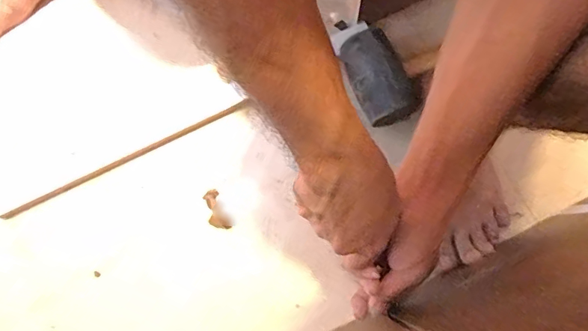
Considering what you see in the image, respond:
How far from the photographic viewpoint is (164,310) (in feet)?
1.863

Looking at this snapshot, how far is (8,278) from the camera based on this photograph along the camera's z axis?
1.883 ft

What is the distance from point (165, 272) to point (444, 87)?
0.409 metres

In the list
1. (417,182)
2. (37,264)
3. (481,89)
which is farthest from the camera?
(37,264)

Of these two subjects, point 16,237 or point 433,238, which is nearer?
point 433,238

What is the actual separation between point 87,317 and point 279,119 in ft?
1.391

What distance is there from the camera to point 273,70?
260mm

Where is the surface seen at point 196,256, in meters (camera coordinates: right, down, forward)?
(-0.124, 0.115, 0.579)

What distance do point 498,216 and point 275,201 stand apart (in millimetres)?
278

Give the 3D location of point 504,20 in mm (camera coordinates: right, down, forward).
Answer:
(138, -95, 299)

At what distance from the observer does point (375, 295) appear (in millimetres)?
430

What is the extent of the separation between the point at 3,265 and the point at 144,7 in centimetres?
38.5

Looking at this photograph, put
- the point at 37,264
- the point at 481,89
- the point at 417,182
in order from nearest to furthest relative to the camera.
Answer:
the point at 481,89, the point at 417,182, the point at 37,264

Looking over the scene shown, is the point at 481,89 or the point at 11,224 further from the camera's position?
the point at 11,224

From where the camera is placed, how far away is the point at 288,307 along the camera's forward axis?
0.561m

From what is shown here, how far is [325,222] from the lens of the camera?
37.1 cm

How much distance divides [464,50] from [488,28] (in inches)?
0.87

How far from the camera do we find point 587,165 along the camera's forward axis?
23.05 inches

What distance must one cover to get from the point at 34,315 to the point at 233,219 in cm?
27.2

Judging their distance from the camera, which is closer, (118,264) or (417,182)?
(417,182)

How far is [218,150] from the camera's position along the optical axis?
601mm

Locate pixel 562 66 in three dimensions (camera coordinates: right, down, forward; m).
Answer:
(0.177, -0.065, 0.302)

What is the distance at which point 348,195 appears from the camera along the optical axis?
336mm
